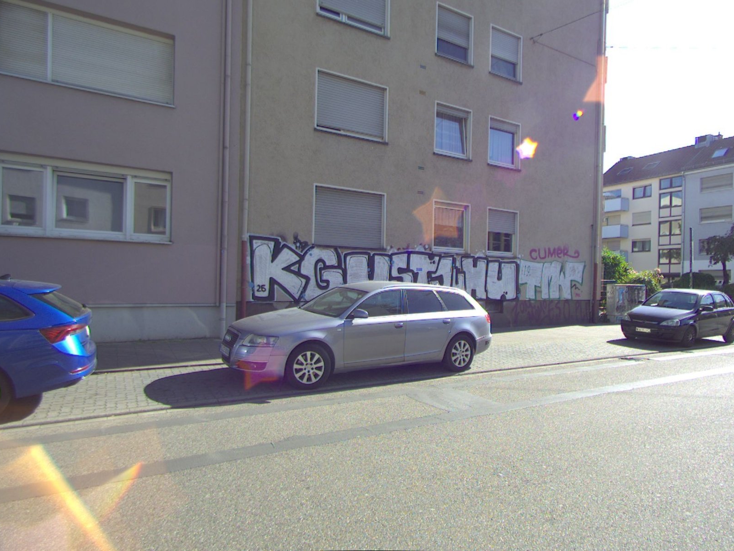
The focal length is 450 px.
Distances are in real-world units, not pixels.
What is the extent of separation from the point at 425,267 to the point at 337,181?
3.47m

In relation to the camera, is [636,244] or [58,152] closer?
[58,152]

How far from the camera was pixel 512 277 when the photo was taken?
14.7 meters

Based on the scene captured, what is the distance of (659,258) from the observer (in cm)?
4669

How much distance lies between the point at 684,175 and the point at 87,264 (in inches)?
2016

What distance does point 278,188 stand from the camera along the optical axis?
10.7 meters

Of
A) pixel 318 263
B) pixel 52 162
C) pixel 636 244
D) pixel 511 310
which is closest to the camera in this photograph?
pixel 52 162

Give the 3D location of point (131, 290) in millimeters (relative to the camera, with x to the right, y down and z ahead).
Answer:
(-4759, 295, 9189)

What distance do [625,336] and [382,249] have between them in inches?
278

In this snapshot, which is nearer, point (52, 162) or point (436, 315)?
point (436, 315)

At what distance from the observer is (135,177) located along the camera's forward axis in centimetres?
943

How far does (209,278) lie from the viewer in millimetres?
9927

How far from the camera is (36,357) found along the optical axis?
489 cm

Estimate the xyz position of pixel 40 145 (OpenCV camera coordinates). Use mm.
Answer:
(-6035, -2301, 8445)

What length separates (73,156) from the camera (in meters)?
8.72

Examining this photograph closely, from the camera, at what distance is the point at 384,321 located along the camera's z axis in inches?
276

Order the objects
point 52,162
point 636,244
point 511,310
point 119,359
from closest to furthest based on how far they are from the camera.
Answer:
point 119,359 < point 52,162 < point 511,310 < point 636,244

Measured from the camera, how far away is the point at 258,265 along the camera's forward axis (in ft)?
34.6

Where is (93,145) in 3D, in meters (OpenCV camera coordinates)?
(-5.34, -2.43, 8.92)

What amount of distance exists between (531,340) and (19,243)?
36.0 ft

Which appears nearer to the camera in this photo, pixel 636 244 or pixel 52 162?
pixel 52 162

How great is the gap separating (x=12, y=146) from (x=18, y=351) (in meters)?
5.33

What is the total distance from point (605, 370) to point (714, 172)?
4547cm
